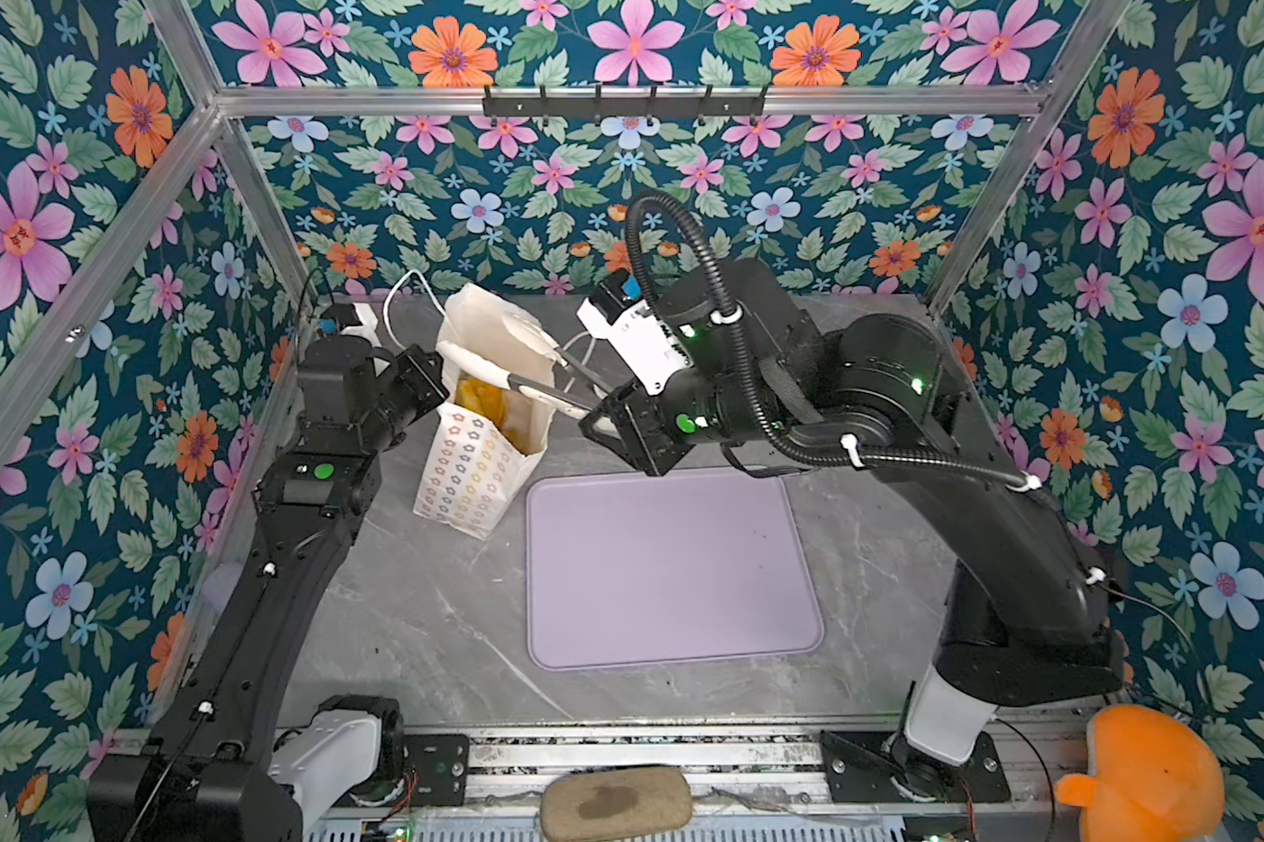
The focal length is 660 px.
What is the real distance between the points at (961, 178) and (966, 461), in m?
0.87
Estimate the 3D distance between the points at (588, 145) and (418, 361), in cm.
51.4
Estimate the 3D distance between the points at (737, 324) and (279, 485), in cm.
39.4
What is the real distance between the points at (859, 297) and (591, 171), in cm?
56.9
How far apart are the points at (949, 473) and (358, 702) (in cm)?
60.5
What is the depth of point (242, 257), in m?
1.08
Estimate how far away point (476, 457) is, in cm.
79.3
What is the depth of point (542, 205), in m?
1.12
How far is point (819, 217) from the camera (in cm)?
113.8
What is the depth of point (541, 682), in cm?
82.7
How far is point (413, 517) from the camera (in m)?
0.93
